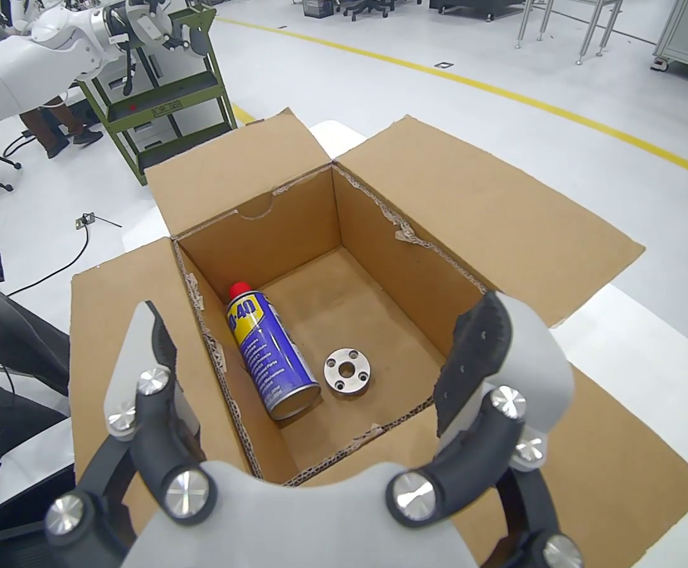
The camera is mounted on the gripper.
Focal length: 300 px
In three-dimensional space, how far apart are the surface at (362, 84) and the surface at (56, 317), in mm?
About 2662 millimetres

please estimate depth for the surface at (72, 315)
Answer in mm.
About 274 millimetres

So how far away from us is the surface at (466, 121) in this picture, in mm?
About 2013 millimetres

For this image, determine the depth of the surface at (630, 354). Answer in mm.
About 373 millimetres

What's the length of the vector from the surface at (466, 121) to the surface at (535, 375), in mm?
About 2350 millimetres

